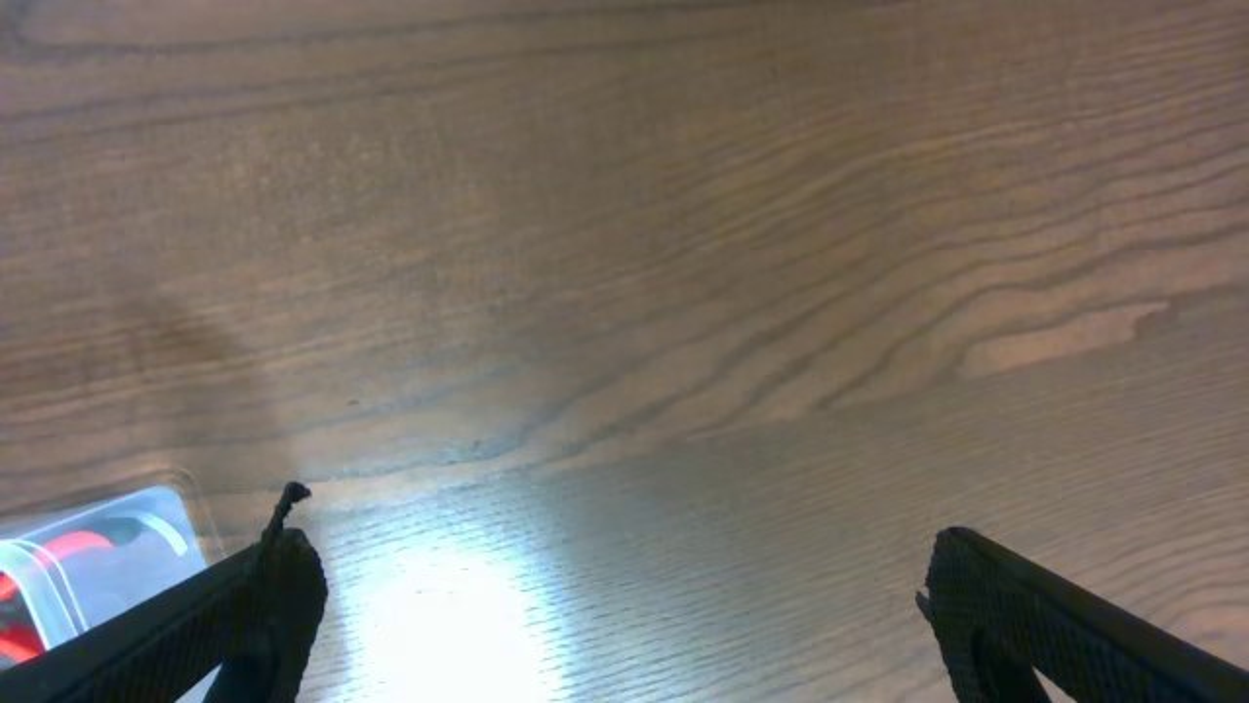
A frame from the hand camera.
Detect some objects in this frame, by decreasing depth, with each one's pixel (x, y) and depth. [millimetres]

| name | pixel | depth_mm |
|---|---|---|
| clear plastic container | [63, 573] | 297 |
| red plastic object | [69, 543] | 296 |

